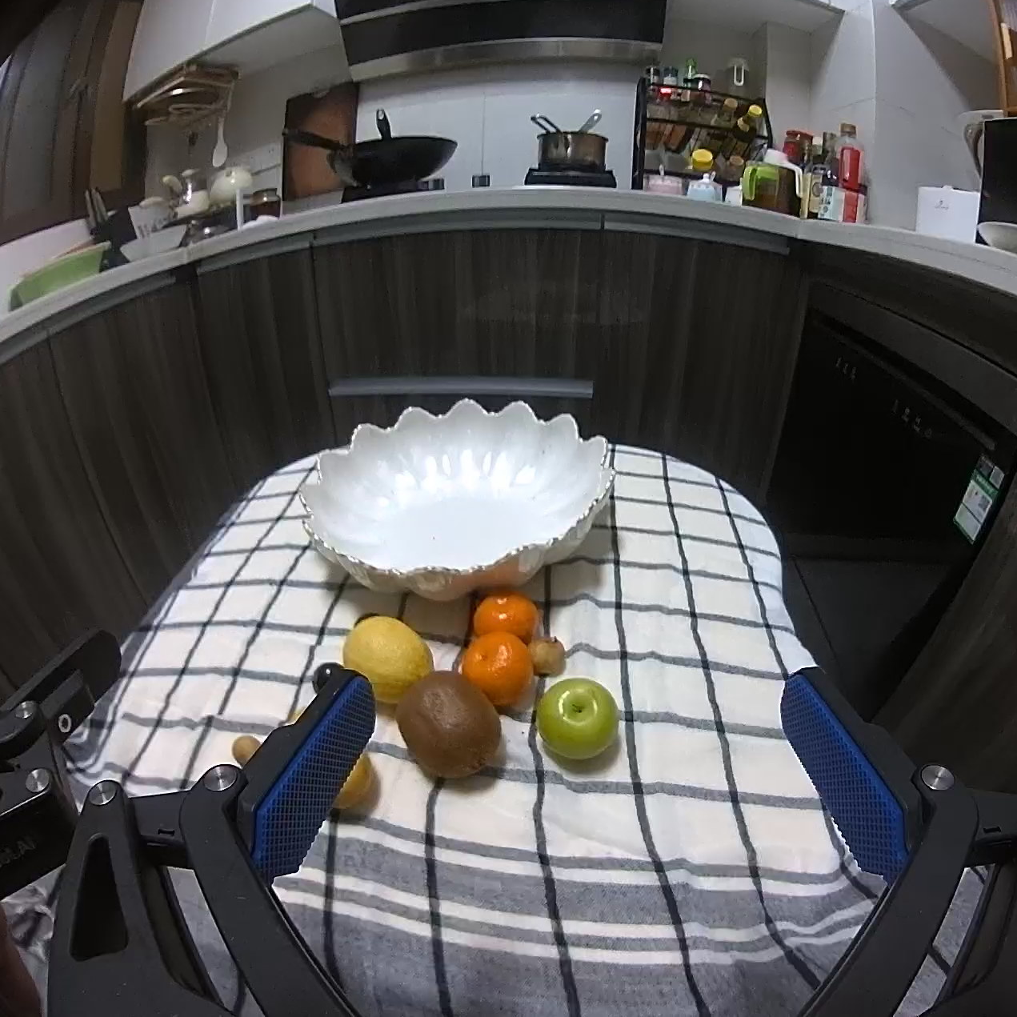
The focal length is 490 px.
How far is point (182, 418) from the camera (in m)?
0.882
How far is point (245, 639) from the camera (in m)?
0.325
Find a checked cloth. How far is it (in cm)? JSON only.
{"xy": [650, 858], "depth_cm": 22.2}
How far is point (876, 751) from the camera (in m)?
0.069
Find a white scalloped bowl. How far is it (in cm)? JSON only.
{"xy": [458, 490], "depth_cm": 51.5}
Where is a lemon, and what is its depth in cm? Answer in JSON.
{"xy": [388, 659], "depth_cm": 27.6}
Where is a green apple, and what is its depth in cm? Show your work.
Position in the image: (578, 718)
Edge pixels: (538, 732), (616, 706)
Span in the image = sqrt((616 - 538)^2 + (732 - 706)^2) = 82 px
Actual span: about 4.6 cm
Depth = focal length * actual span / span in the image = 490 * 4.6 / 82 = 27.5 cm
